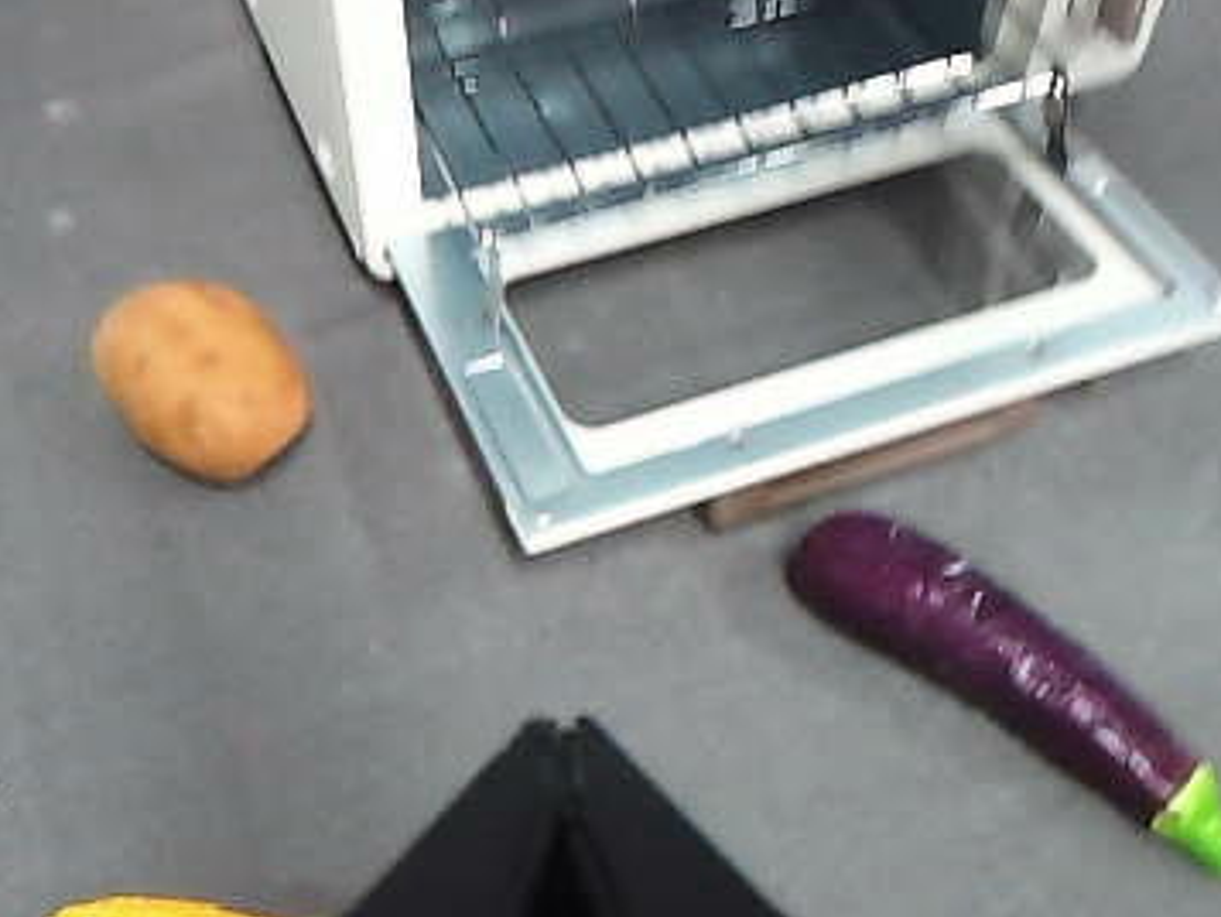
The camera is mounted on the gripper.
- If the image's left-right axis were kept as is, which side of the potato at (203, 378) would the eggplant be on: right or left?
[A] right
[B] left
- A
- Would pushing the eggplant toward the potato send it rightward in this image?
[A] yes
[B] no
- B
